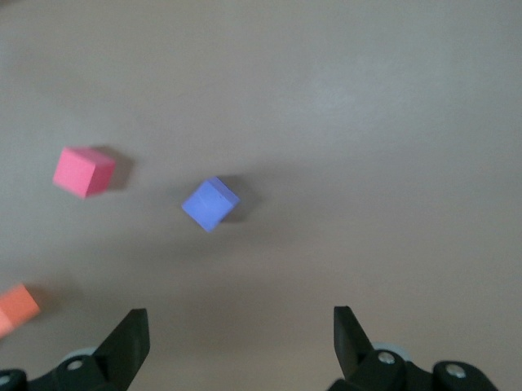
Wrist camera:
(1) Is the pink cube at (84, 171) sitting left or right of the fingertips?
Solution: left
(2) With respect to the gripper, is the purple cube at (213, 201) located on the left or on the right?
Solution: left
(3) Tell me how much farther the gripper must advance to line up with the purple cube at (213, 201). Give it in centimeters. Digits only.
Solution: 32.0
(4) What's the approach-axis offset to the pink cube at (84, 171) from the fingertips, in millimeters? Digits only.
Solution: 338
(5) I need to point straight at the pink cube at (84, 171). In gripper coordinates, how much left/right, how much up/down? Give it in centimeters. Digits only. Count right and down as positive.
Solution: (-26.5, -6.1)
